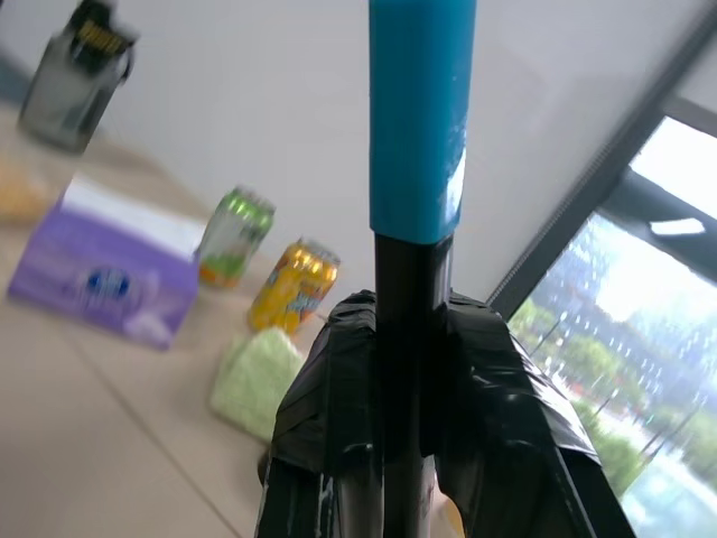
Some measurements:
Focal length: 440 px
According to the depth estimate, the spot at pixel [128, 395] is 286 millimetres from the camera.
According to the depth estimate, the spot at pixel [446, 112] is 58 millimetres from the camera.
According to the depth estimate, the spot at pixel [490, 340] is 71 millimetres from the camera.
